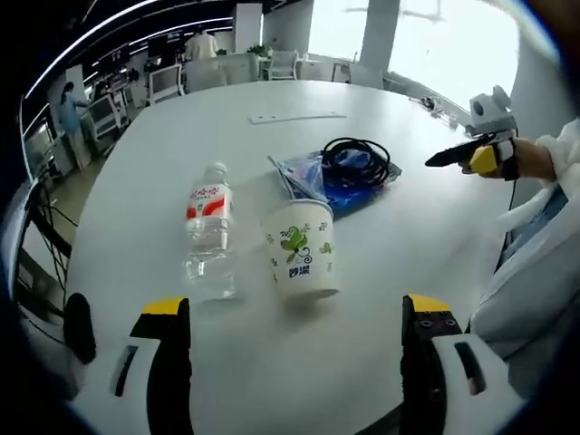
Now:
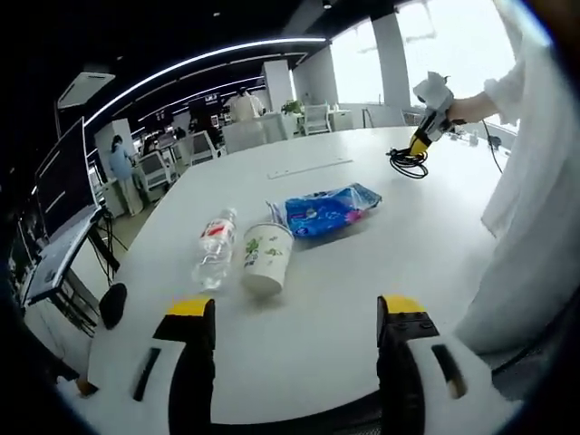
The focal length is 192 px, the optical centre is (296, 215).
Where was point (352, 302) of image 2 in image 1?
[384, 323]
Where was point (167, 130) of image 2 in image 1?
[120, 72]
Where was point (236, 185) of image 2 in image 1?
[204, 141]
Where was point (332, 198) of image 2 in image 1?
moved
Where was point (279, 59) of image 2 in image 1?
[254, 2]
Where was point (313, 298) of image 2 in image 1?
[346, 324]
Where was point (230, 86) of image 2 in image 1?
[196, 25]
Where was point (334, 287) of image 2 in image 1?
[365, 308]
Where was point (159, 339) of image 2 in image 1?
on the gripper
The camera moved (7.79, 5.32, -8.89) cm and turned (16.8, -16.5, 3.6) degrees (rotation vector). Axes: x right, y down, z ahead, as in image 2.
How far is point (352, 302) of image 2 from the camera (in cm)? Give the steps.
In image 1: (384, 323)
Lens distortion: too large to triangulate
Estimated depth ≈ 18.0 cm
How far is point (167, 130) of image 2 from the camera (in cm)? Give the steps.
In image 1: (120, 72)
Lens distortion: too large to triangulate
Estimated depth ≈ 266.8 cm
